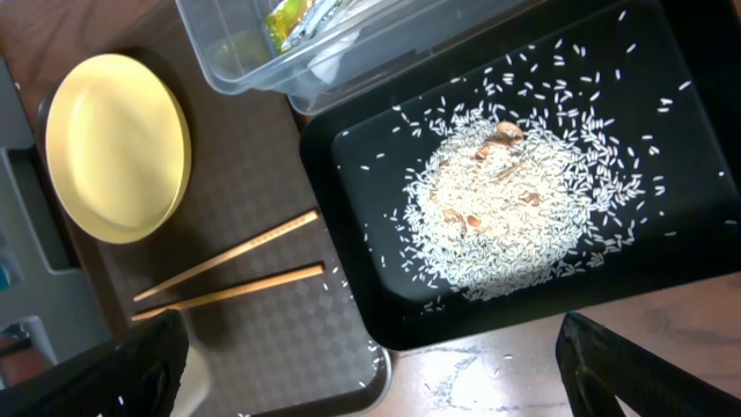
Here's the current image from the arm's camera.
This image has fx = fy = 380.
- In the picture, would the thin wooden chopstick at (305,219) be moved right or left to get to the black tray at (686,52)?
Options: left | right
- right
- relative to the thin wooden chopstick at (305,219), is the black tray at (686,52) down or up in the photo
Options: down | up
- up
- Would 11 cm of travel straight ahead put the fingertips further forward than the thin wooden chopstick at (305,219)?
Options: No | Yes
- No
